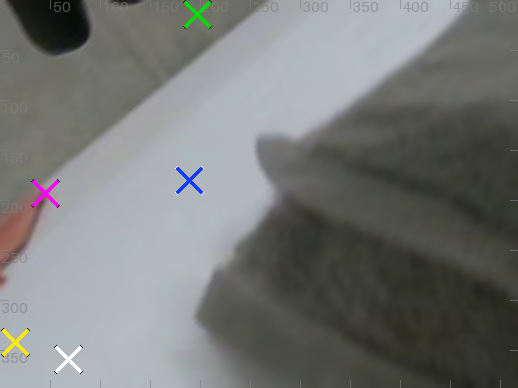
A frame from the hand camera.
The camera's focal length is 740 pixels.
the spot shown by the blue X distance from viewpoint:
36 centimeters.
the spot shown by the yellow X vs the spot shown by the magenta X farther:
The spot shown by the magenta X.
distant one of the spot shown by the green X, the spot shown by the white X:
The spot shown by the green X.
